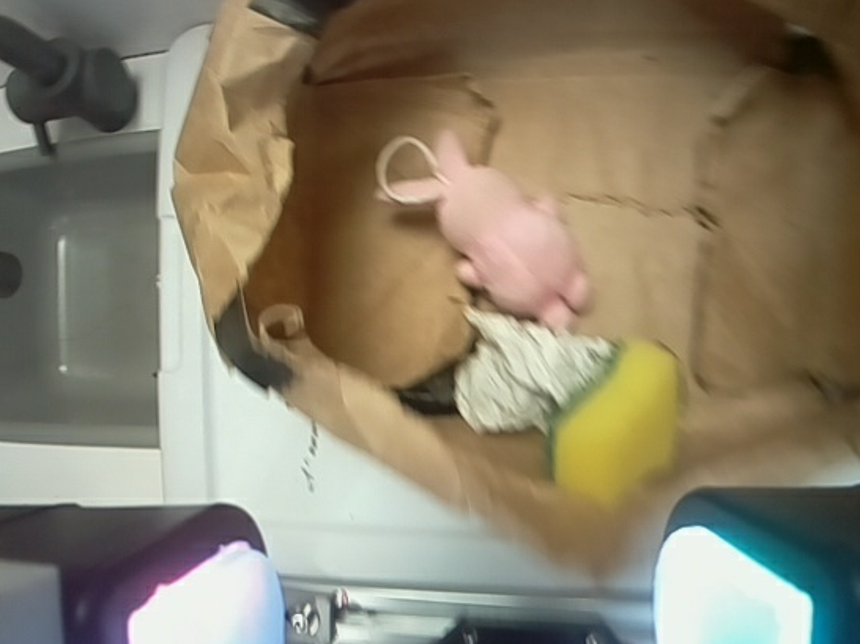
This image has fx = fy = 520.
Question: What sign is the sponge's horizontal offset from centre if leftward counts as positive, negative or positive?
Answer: negative

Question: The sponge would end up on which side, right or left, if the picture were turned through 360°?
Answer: right

